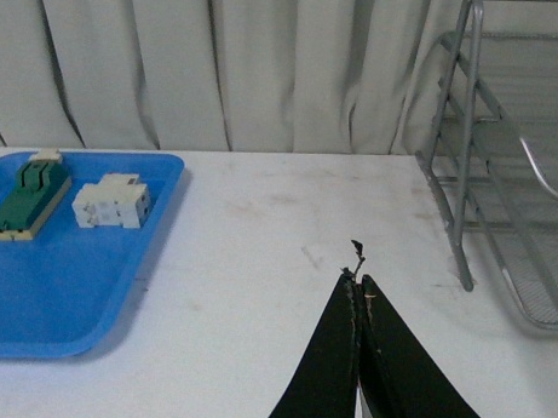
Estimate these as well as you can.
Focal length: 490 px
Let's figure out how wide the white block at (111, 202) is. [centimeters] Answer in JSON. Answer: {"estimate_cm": 9.0}
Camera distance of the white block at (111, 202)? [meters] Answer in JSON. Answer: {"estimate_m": 0.582}
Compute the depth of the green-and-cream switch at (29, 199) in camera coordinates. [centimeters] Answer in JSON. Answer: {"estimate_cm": 59.9}
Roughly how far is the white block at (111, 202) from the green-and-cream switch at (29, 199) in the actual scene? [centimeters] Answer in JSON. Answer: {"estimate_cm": 11.2}
